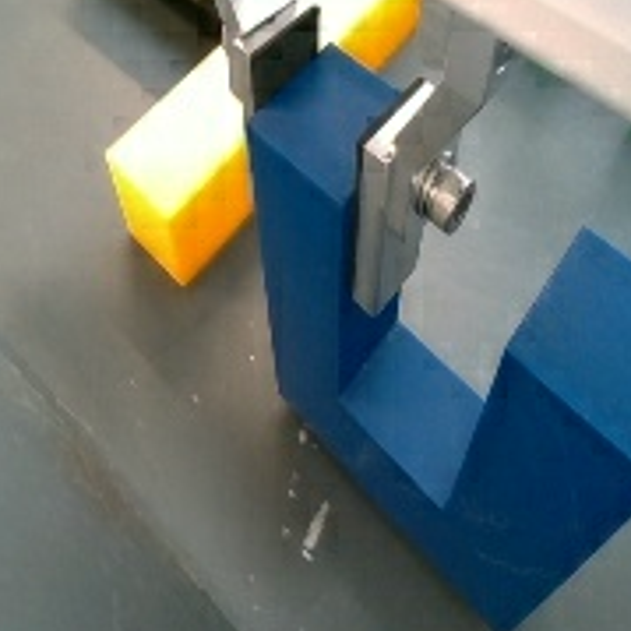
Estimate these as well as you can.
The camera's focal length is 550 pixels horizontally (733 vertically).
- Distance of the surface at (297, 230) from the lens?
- About 14 centimetres
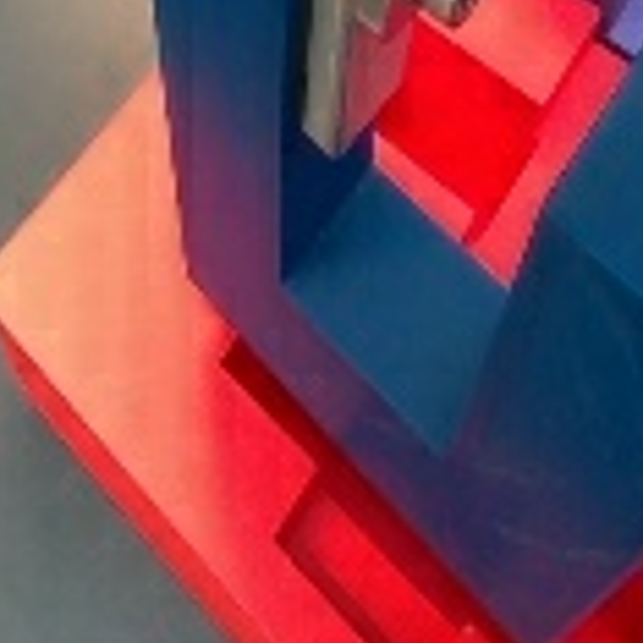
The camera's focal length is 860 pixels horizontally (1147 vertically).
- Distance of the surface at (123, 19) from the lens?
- About 32 centimetres
